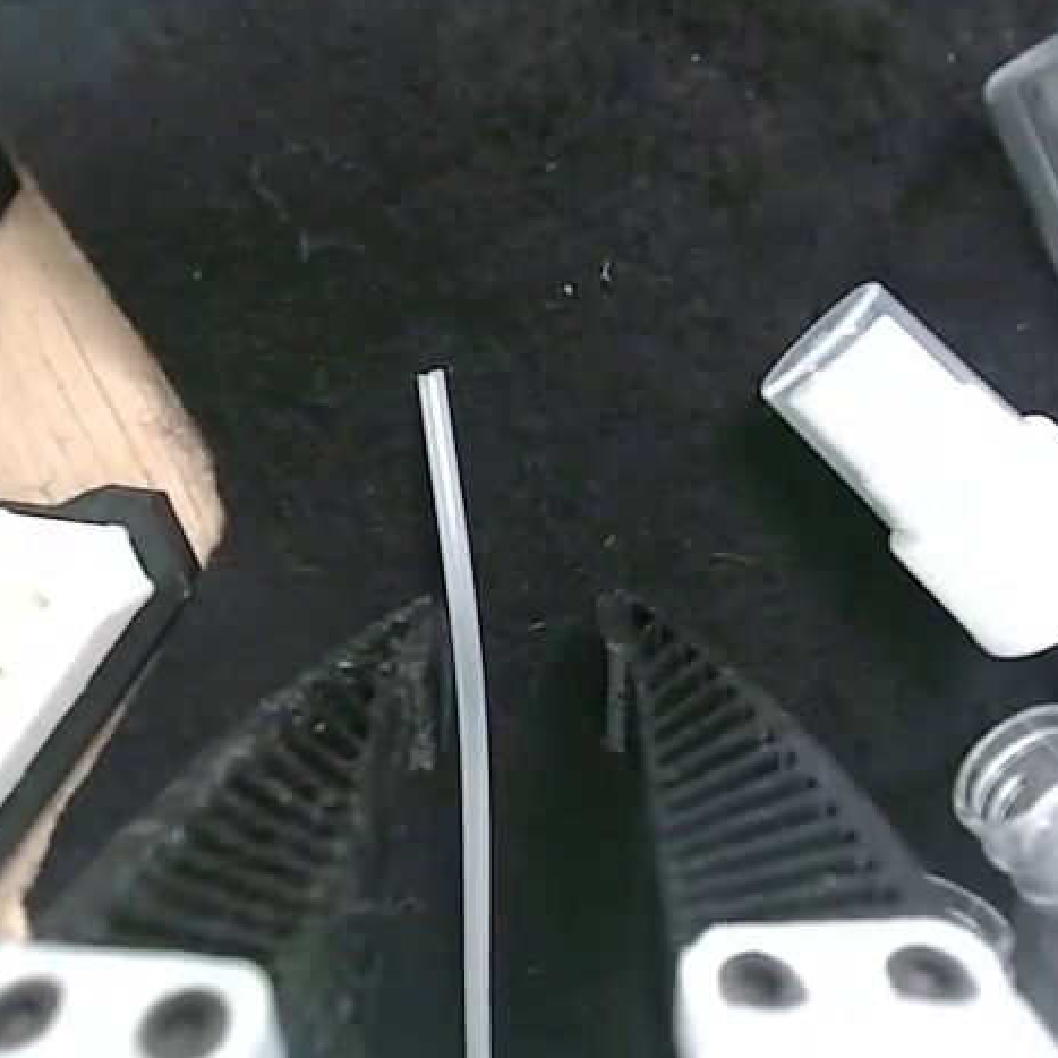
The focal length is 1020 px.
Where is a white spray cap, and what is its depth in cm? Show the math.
Pixel: (1011, 526)
Edge pixels: (891, 548), (1017, 415)
Apparent size = sqrt((1017 - 891)^2 + (548 - 415)^2) = 183 px
Actual size ≈ 2.0 cm
Distance from the camera = focal length * actual size / apparent size = 1020 * 2.0 / 183 = 11.1 cm
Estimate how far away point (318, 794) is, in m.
0.099
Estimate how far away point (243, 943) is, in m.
0.082
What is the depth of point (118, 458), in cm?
13.5
